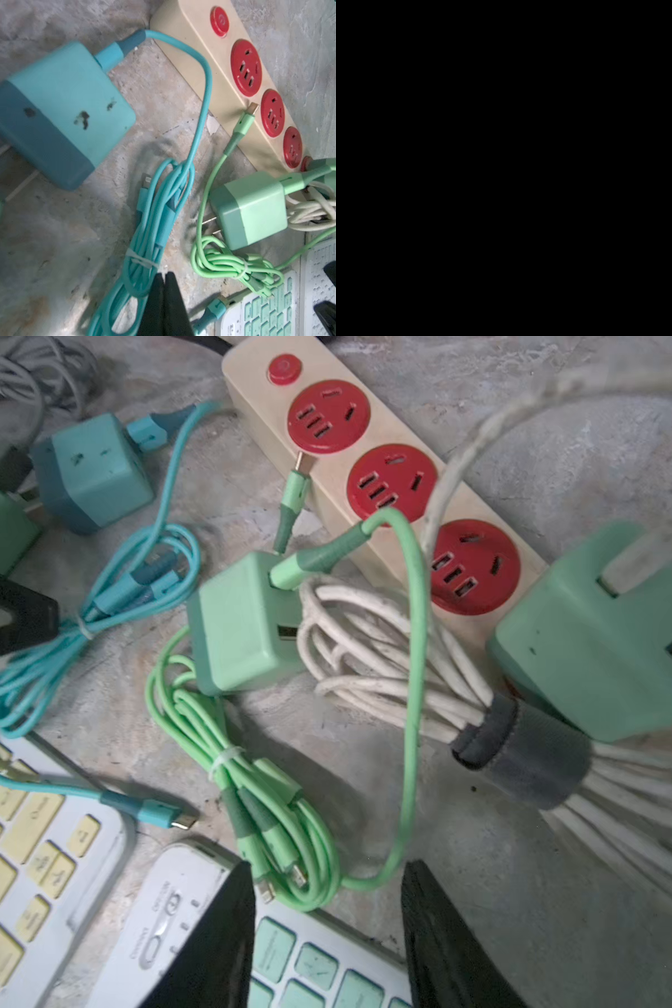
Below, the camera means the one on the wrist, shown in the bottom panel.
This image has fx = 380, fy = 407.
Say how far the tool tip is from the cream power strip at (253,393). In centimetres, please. ~19.3 centimetres
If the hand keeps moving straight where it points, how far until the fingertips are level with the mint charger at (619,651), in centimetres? ~1.1 centimetres
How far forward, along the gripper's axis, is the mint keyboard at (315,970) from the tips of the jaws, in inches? ~0.5 inches
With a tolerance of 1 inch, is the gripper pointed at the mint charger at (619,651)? no
